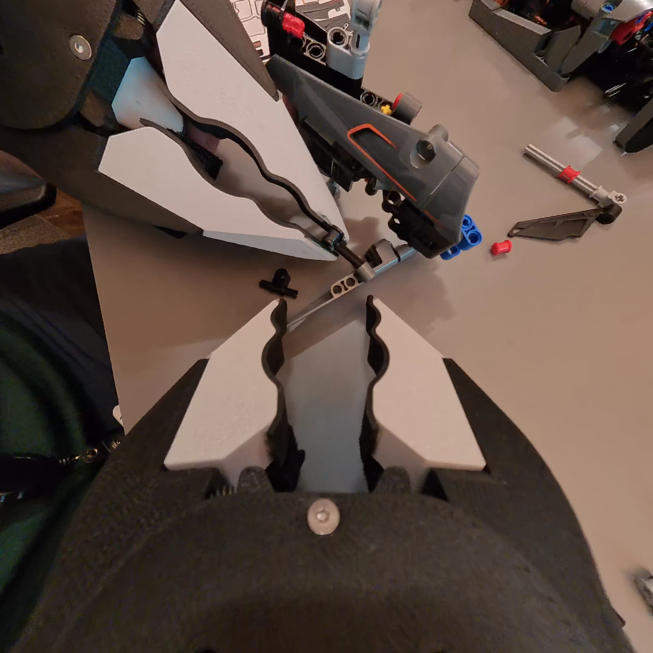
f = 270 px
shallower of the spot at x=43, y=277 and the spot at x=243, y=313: spot at x=243, y=313
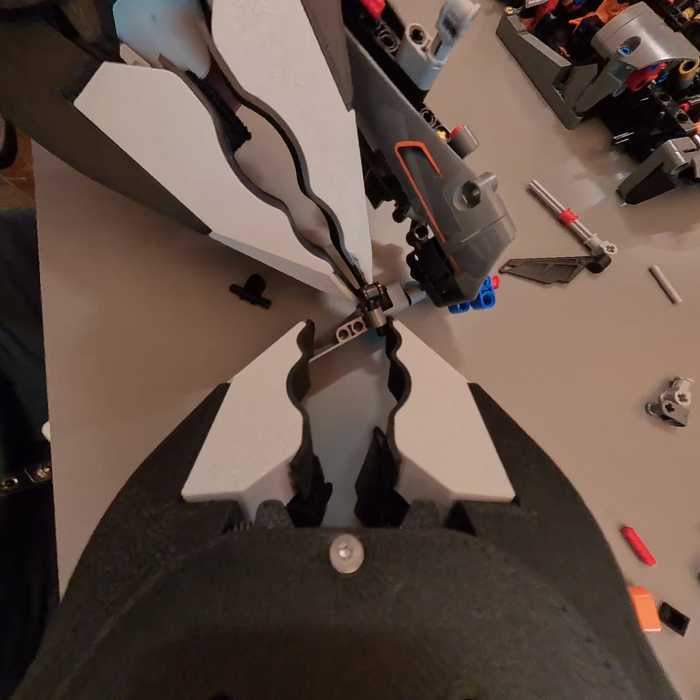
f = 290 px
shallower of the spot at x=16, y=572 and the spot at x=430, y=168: spot at x=430, y=168
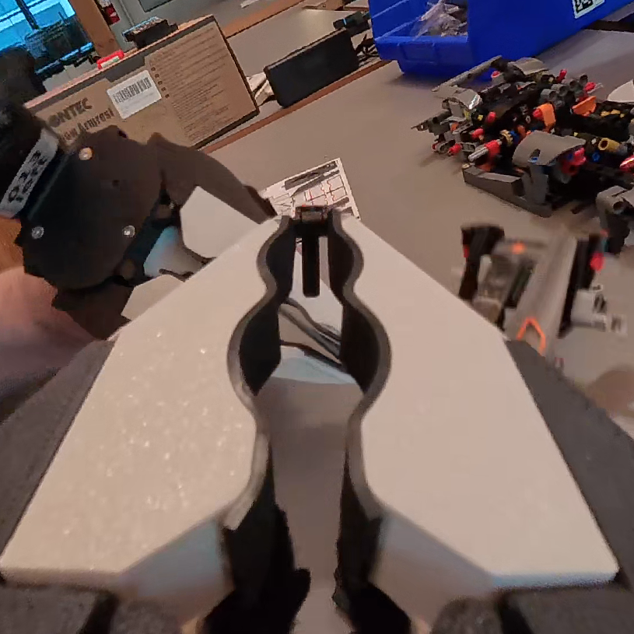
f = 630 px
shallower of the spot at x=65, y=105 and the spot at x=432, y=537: spot at x=432, y=537
